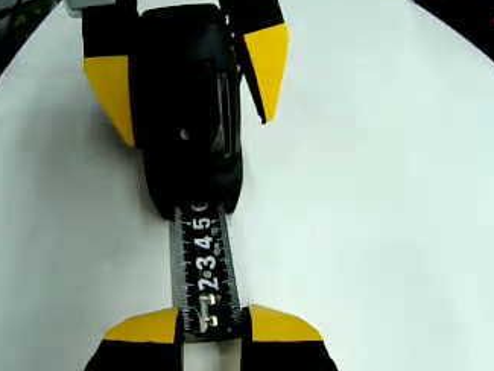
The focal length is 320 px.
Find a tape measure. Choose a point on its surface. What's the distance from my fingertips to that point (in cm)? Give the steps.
Where the fingertips would meet: at (222, 298), depth ≈ 12.5 cm
Tape measure: at (204, 280), depth ≈ 12.6 cm
Forward = object depth − fingertip depth = 12.6 − 12.5 = 0.1 cm
Right of the fingertips ≈ -0.8 cm
Down from the fingertips ≈ -0.8 cm
Total distance = √(forward² + right² + down²) = √(0.1² + (-0.8)² + (-0.8)²) = 1.1 cm
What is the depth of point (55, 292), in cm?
13.2
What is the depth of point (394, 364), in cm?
10.0
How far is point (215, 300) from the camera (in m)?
0.118
